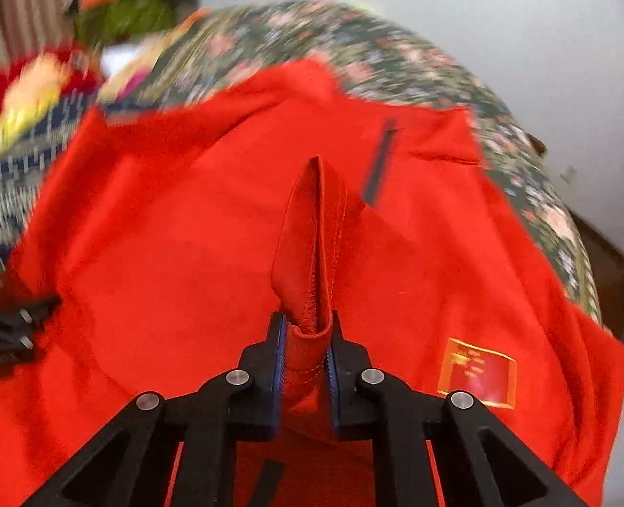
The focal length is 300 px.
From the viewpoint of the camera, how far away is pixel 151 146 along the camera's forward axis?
0.229 meters

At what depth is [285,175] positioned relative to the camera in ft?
0.646

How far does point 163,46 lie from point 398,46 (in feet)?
1.439

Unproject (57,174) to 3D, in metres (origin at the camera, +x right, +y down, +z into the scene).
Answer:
(-0.231, -0.070, 0.185)

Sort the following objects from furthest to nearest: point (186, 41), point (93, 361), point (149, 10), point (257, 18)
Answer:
point (149, 10), point (257, 18), point (186, 41), point (93, 361)

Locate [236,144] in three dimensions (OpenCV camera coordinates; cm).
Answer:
(-5.8, -8.4, 21.1)

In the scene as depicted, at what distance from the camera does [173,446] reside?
0.200 feet

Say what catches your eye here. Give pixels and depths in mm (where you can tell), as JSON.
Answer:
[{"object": "yellow-bordered label", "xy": [476, 372], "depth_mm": 157}, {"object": "red garment", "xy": [306, 245], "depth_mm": 114}, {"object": "white wall", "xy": [491, 5]}]

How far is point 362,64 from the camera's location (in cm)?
39.4

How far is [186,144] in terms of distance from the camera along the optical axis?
22.3cm

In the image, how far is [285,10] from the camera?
1.462 ft

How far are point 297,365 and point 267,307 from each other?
64 mm

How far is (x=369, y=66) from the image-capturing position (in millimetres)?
394

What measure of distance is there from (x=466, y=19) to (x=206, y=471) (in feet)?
4.655

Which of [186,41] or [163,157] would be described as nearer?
[163,157]

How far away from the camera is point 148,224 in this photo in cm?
18.2

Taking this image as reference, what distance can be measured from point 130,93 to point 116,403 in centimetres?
45.5

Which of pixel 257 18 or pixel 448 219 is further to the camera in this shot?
pixel 257 18
